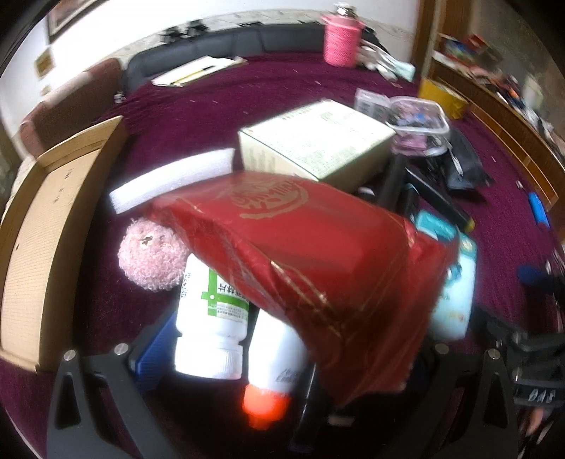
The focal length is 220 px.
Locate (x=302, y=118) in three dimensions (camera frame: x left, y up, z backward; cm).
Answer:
(-1.6, 8.9, -14.3)

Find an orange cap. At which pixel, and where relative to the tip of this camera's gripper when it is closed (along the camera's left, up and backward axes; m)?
[266, 404], offset (0.006, -0.034, 0.060)

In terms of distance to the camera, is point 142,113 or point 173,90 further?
point 173,90

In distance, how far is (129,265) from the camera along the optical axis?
0.318 feet

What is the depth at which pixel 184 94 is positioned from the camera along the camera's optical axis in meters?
0.299

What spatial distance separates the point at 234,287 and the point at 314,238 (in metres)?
0.036

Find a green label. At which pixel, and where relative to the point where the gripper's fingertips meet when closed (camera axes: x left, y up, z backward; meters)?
(230,300), offset (0.021, 0.009, 0.043)

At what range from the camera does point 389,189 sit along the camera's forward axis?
0.429 ft

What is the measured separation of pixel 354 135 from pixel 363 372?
0.140m

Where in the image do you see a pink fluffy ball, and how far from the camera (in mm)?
(152, 257), 99 mm

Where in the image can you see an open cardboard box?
(53, 230)

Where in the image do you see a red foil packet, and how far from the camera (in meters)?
[317, 268], 0.065 meters

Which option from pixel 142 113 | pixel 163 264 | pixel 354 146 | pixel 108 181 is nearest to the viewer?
pixel 163 264

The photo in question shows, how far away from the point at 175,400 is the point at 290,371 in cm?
7.1

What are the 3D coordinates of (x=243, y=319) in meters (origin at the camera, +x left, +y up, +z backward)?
(0.017, -0.035, -0.088)

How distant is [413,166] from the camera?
175 millimetres

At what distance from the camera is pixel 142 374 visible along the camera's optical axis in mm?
57

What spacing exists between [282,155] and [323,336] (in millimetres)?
98

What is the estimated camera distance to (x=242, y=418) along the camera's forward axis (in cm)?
8.1

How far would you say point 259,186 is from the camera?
10.1 cm

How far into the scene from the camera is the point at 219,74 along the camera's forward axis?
35.7cm

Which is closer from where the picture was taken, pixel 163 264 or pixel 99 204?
pixel 163 264
